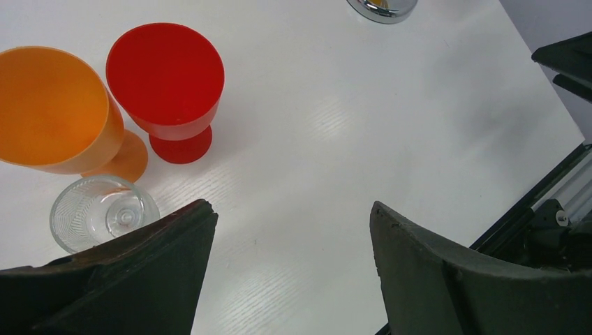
If a tool sits on the right side of the orange cup @ <64, 136> in the camera's view and pushes it sideways, will the orange cup @ <64, 136> move away from the gripper? Return JSON.
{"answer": "yes"}
Which side of the red cup @ <165, 68>, left or right in the image, would need padding to protect it from a sideways knock against the orange cup @ <64, 136>? Return JSON.
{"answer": "left"}
With a gradient filter shading the lower part of the frame, which of the red cup @ <165, 68> or the orange cup @ <64, 136> receives heavier shading? Return JSON.
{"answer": "the orange cup"}
To centre the red cup @ <165, 68> by extending the frame, which side should I extend, right or left? Return JSON.
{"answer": "left"}
Turn the image a quarter turn anticlockwise: which of the red cup @ <165, 68> or the orange cup @ <64, 136> is then nearer the left-hand edge? Return JSON.
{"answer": "the red cup"}
